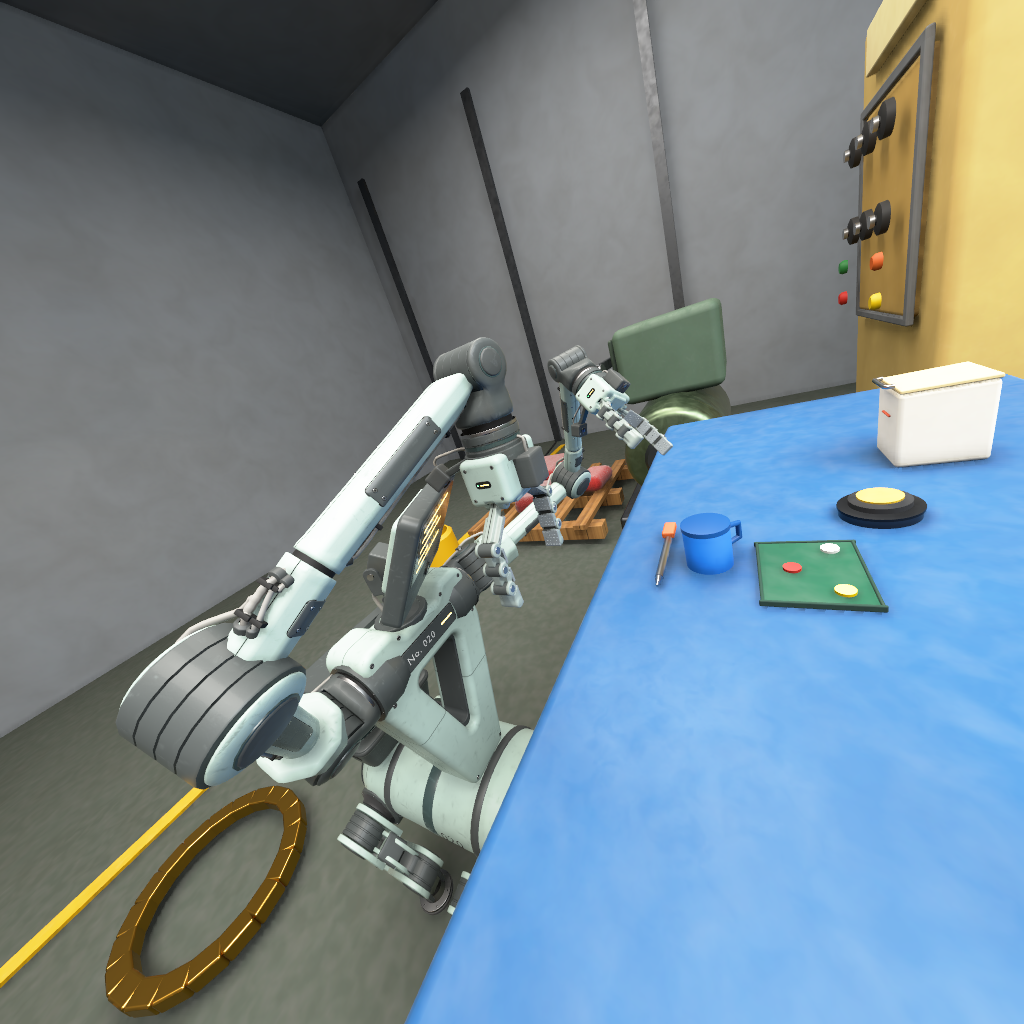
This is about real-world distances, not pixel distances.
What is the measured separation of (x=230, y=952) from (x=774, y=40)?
620.1 cm

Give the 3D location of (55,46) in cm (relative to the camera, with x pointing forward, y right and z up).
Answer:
(305.0, -371.0, 378.4)

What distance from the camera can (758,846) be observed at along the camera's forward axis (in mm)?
296

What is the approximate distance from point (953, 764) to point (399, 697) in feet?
2.094

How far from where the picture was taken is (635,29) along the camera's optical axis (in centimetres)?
339.2

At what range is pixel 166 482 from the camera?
3.439 m

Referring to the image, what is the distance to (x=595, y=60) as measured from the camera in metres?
3.596

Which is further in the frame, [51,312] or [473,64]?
[473,64]

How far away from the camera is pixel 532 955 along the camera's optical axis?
0.920 ft

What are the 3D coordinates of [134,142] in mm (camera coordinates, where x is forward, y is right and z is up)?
(3420, -3441, 3368)

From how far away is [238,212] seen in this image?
13.487 ft

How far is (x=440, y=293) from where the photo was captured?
17.637ft

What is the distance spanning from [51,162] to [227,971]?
5338mm

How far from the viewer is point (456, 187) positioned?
4.646m

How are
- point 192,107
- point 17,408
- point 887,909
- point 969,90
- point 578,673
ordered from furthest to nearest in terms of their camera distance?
1. point 192,107
2. point 17,408
3. point 969,90
4. point 578,673
5. point 887,909

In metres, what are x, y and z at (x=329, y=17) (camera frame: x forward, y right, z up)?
(3.718, -1.809, 4.900)

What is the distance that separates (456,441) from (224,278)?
3.415 metres

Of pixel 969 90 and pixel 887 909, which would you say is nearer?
pixel 887 909

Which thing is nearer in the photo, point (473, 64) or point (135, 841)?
point (135, 841)

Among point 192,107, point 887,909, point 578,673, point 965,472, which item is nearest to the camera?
point 887,909

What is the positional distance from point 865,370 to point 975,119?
5.041 ft

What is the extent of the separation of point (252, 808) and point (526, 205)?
5.697m

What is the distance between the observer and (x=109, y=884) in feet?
4.486
